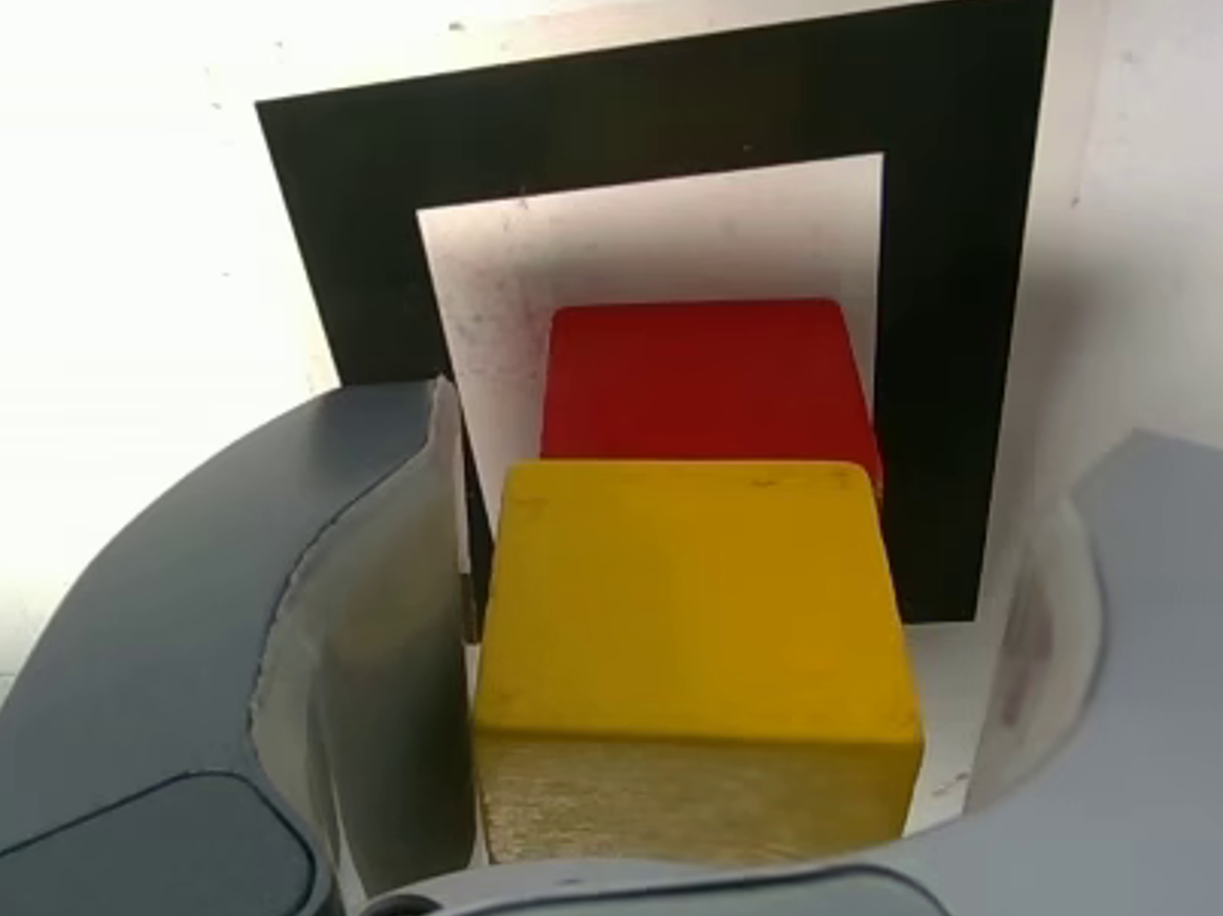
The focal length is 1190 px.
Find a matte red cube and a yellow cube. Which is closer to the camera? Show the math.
Matte red cube: pixel (650, 380), depth ≈ 15.6 cm
Yellow cube: pixel (699, 696), depth ≈ 11.1 cm
Comparison: 11.1 < 15.6
Closer to the camera: yellow cube
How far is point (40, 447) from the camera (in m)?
0.201
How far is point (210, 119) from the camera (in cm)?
15.8
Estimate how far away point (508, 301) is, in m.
0.171
